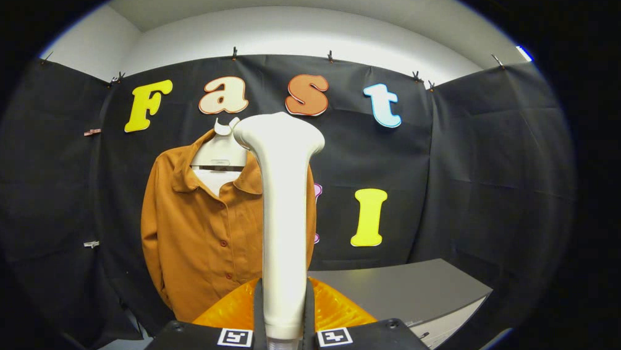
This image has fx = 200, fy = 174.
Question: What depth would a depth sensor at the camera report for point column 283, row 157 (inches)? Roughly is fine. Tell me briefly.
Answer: Maybe 5 inches.

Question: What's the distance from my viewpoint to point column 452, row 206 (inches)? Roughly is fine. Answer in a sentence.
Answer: I'd estimate 33 inches.

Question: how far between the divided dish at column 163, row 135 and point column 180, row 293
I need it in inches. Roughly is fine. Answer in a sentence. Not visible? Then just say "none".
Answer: none

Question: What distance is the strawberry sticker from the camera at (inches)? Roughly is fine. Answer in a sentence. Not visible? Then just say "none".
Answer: none

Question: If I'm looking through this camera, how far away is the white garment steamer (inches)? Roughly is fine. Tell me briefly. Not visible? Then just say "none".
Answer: Depth: 5 inches.

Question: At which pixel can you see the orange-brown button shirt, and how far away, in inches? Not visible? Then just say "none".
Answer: column 195, row 234, 16 inches

